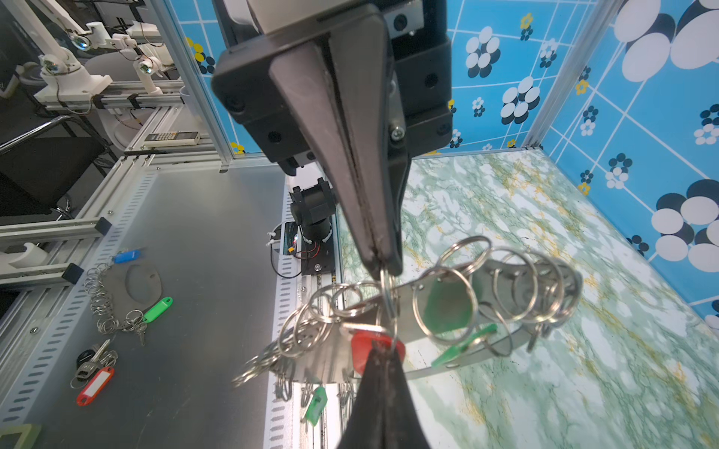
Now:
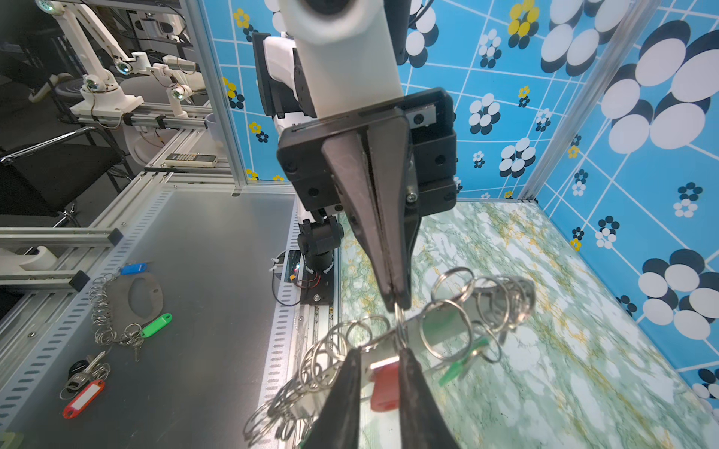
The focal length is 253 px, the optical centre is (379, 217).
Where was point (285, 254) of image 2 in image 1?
[281, 227]
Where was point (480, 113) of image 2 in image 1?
[477, 53]
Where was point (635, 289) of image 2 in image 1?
[648, 227]
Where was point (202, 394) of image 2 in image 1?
[212, 371]
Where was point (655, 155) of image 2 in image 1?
[675, 78]
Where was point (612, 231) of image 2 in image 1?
[624, 170]
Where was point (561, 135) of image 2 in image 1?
[568, 69]
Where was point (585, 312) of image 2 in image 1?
[595, 256]
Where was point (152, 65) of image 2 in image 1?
[111, 36]
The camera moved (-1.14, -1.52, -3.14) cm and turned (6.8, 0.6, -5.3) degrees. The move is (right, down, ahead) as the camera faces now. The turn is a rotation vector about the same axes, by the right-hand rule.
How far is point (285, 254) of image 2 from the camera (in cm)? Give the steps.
Match in image 1: (281, 227)
Lens distortion: small
With the camera's turn undone = (281, 227) rotated by (-6.8, -0.6, 5.3) degrees = (275, 248)
Disparity in x = 275 − 285 = -10 px
Pixels from centre = 275 − 379 = -104 px
Depth = (focal length × move right − pixels from centre × move ahead) / disparity = (253 × (-1.14) − (-104) × (-3.14)) / (-10) = (-288.42 − 326.56) / (-10) = -614.98 / (-10) = 61.5 cm
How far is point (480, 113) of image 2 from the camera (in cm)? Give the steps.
Match in image 1: (477, 53)
Lens distortion: small, but non-square pixels can throw off triangulation
Depth by eye ≈ 76.4 cm
